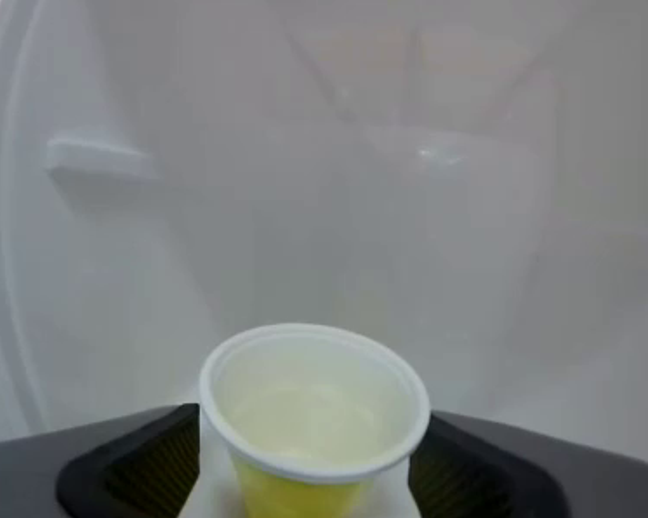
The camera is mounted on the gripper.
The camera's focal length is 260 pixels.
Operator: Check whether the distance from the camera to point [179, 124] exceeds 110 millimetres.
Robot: Yes
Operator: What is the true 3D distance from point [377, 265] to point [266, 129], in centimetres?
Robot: 17.6 centimetres
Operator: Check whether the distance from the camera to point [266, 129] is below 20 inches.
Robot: Yes
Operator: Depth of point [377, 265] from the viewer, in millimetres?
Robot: 259 millimetres
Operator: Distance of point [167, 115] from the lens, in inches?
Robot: 9.3 inches
